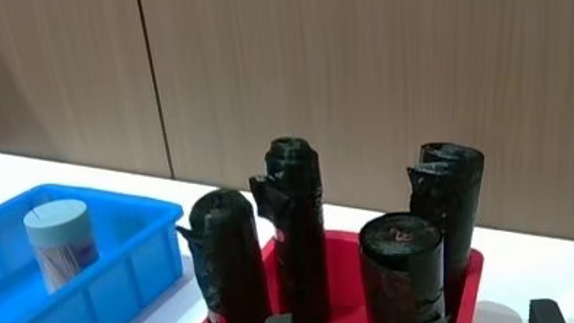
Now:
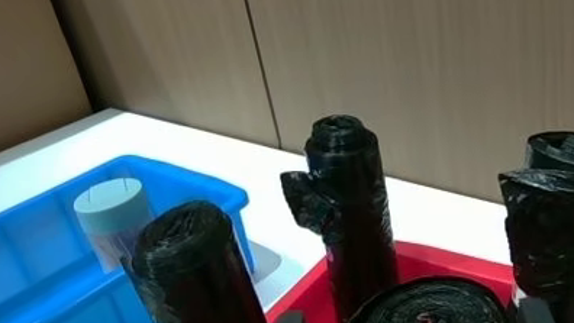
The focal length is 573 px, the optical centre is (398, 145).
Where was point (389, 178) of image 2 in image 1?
hidden
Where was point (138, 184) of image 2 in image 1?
[82, 204]
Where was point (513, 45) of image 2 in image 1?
[384, 91]
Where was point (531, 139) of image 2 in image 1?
[423, 147]
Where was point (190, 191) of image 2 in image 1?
[123, 209]
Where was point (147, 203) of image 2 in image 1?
[89, 220]
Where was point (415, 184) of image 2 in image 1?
hidden
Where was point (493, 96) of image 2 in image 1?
[368, 128]
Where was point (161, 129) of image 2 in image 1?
[38, 167]
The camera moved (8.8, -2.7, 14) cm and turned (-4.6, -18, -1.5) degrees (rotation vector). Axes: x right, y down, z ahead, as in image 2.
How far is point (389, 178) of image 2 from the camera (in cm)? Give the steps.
Match in image 1: hidden, so can't triangulate
Estimated depth ≈ 58.5 cm
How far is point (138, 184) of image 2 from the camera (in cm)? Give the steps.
Match in image 1: (82, 204)
Lens distortion: small
Without the rotation = (82, 204) rotated by (4.6, 18, 1.5) degrees = (288, 148)
Parallax in x = 288 − 138 = 150 px
Pixels from centre = 288 − 398 = -110 px
Depth = (focal length × move right − pixels from centre × move ahead) / parallax = (573 × 8.8 − (-110) × 14) / 150 = (5042.4 − (-1540)) / 150 = 6582.4 / 150 = 43.9 cm
